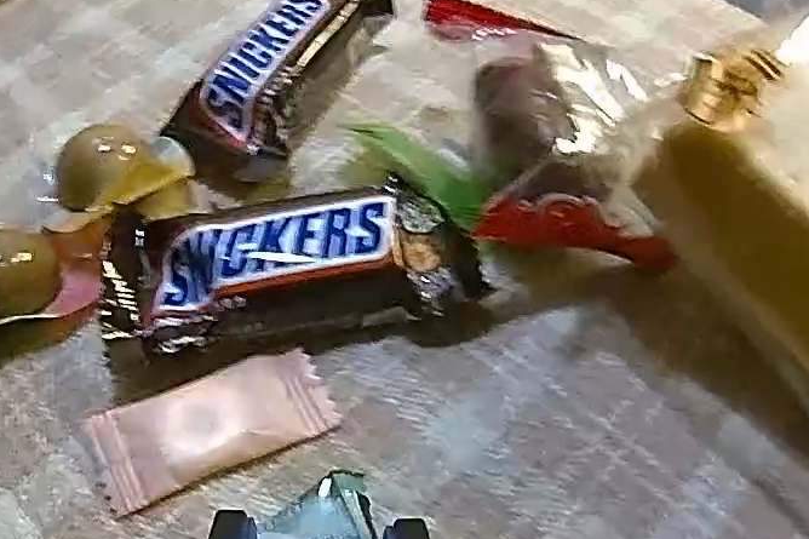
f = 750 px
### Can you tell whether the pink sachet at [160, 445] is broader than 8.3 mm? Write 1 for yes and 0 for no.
1

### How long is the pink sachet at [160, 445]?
Around 4.8 cm, longest side.

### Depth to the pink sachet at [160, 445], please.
Roughly 14.4 cm from the viewpoint.

